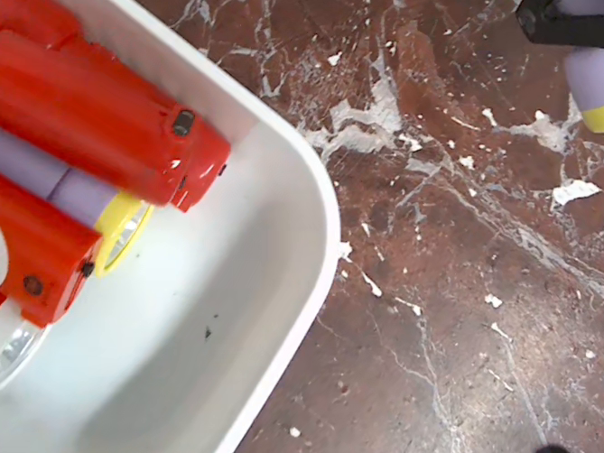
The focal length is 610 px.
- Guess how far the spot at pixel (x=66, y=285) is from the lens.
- 0.224 metres
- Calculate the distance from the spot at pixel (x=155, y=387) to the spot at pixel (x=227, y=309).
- 0.046 metres
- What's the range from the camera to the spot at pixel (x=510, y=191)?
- 0.335 metres
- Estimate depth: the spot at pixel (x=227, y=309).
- 0.297 metres
